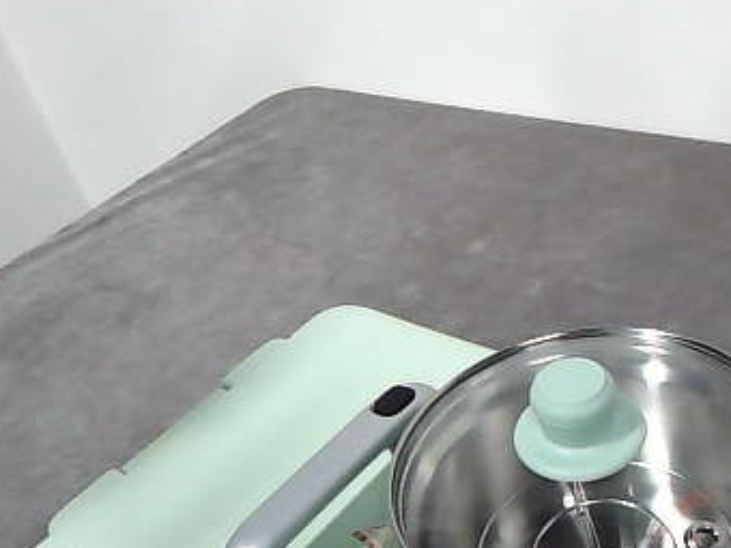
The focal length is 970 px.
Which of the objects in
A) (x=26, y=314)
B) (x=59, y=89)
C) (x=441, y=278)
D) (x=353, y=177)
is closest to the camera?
(x=441, y=278)

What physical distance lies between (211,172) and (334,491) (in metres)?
0.64

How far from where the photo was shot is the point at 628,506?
375 mm

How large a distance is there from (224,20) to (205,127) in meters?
0.20

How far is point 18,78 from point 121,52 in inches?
10.94

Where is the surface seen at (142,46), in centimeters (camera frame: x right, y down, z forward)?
(-28.8, -29.5, 132.1)

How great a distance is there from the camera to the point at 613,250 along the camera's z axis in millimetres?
716

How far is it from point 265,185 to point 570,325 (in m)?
0.40

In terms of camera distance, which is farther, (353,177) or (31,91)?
(31,91)

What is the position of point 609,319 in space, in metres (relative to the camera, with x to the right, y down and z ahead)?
(0.166, 0.030, 0.651)

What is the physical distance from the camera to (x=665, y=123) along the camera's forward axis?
2.741 feet

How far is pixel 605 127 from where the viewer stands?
2.870 feet

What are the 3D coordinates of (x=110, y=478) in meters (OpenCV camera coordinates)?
(-0.136, 0.110, 0.522)

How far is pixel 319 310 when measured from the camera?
0.76 meters

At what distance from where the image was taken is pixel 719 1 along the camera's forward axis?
0.74 m

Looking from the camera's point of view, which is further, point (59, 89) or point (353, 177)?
point (59, 89)

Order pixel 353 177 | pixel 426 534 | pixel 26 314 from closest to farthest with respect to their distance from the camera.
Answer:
1. pixel 426 534
2. pixel 26 314
3. pixel 353 177

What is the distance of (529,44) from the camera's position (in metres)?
0.89

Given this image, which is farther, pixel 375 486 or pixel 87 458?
pixel 87 458

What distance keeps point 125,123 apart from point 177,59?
0.739ft

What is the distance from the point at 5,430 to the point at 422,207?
37.6 centimetres

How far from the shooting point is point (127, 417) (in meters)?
0.71

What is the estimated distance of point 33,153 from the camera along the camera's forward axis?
160.9cm
